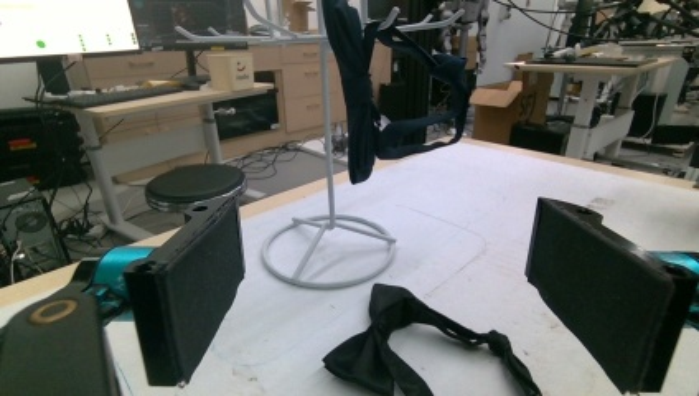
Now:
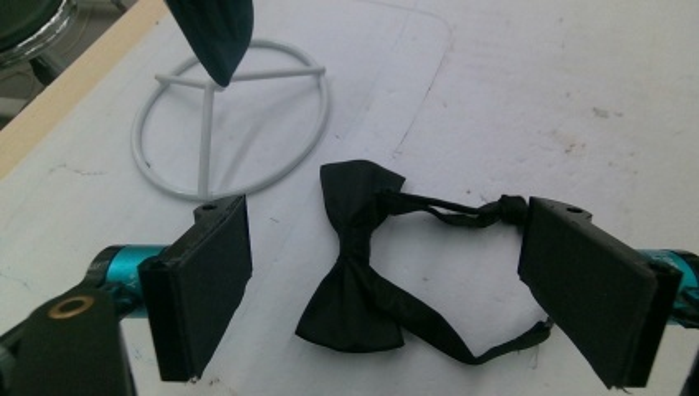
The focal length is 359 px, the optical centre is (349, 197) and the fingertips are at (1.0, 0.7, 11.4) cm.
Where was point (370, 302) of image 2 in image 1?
[378, 358]
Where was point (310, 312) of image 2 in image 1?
[336, 352]
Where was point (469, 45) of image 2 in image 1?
[496, 254]
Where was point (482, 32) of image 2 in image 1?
[507, 250]
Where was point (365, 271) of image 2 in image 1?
[382, 341]
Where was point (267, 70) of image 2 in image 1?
[361, 229]
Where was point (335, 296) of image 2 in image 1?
[356, 348]
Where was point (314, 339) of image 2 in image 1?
[332, 368]
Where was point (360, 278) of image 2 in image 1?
[377, 343]
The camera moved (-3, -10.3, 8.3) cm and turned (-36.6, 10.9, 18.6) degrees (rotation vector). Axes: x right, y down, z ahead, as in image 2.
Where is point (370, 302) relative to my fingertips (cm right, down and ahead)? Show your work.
Same point in image 1: (378, 358)
Lens distortion: small
Corrected for the turn = (378, 358) rotated by (36.6, -10.9, -18.6) degrees = (319, 116)
Parallax in y = 116 - 302 = -186 px
Pixels from centre = 116 - 197 = -81 px
Depth = (focal length × move down - pixels from centre × move ahead) / parallax = (359 × (-10.3) - (-81) × 8.3) / (-186) = (-3697.7 - (-672.3)) / (-186) = -3025.4 / (-186) = 16.3 cm
Right of the camera = (x - centre x) × depth / focal length = (370 - 349) × 16.3 / 359 = 1.0 cm
Down from the camera = (y - centre y) × depth / focal length = (302 - 197) × 16.3 / 359 = 4.8 cm
Offset = (right, down, depth) - fingertips = (1.0, 4.8, 16.3) - (1.0, 0.7, 11.4) = (0.0, 4.1, 4.9) cm
If I closed now, would that point be between the fingertips? no
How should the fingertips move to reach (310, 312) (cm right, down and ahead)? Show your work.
Same point in image 1: (336, 352)
Lens distortion: small
Corrected for the turn = (336, 352) rotated by (36.6, -10.9, -18.6) degrees = (279, 124)
Parallax in y = 124 - 312 = -188 px
Pixels from centre = 124 - 197 = -73 px
Depth = (focal length × move down - pixels from centre × move ahead) / parallax = (359 × (-10.3) - (-73) × 8.3) / (-188) = (-3697.7 - (-605.9)) / (-188) = -3091.8 / (-188) = 16.4 cm
Right of the camera = (x - centre x) × depth / focal length = (310 - 349) × 16.4 / 359 = -1.8 cm
Down from the camera = (y - centre y) × depth / focal length = (312 - 197) × 16.4 / 359 = 5.3 cm
Offset = (right, down, depth) - fingertips = (-1.8, 5.3, 16.4) - (1.0, 0.7, 11.4) = (-2.8, 4.6, 5.0) cm
If I closed now, would that point be between the fingertips? no
